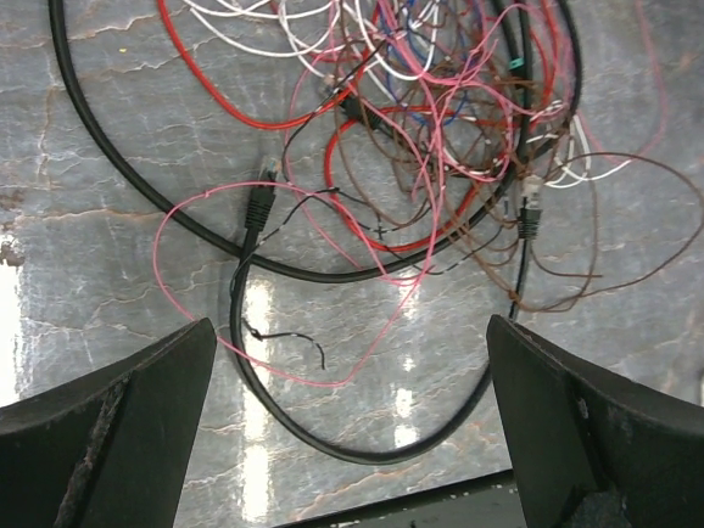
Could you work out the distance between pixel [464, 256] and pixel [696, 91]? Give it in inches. Approx. 13.8 in
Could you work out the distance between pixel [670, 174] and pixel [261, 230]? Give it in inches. Approx. 16.4 in
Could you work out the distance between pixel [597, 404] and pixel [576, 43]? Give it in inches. Approx. 15.3 in
